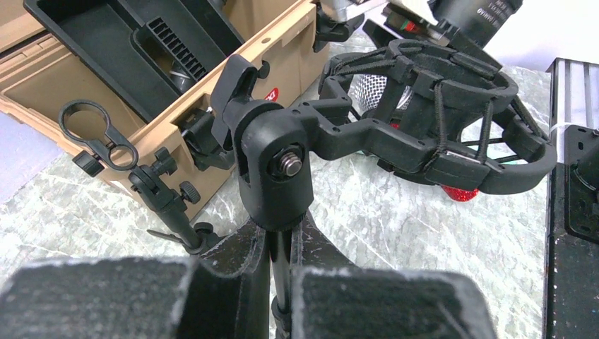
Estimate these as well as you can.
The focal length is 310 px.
Query: I want to know how far the spot at x=473, y=134 is from the camera. Answer in m.
Result: approximately 0.469 meters
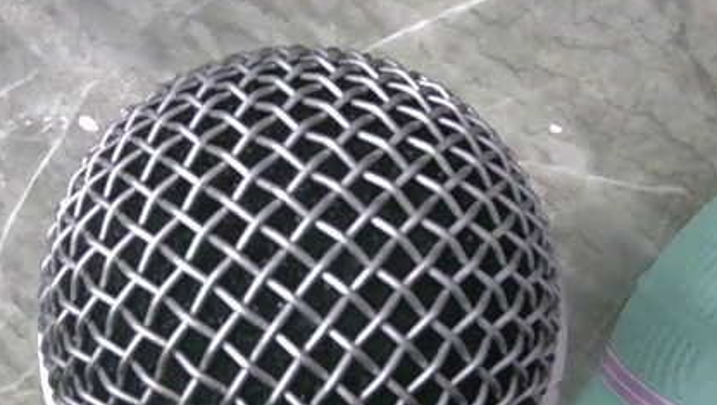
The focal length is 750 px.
Query: I want to know how far the spot at x=604, y=271 is from the camera. Answer in m.
Result: approximately 0.256 meters
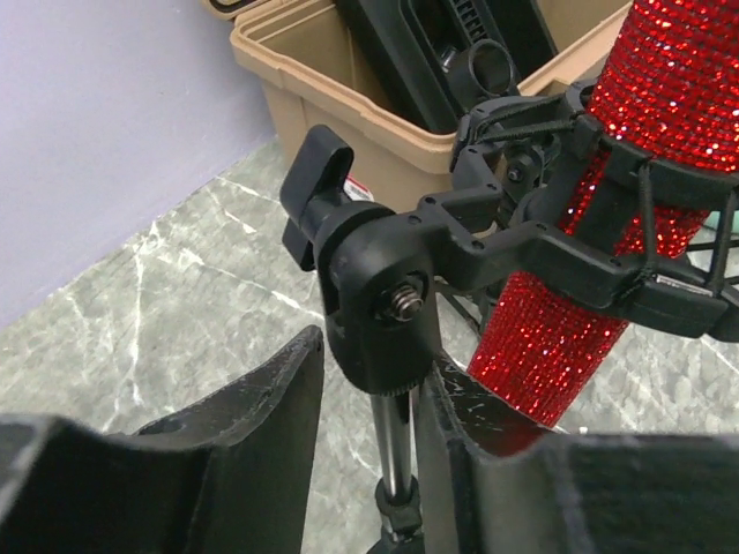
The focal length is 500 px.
Query: I want to know how far the spot at x=66, y=301 is from the camera. Answer in m.
Result: approximately 0.469 meters
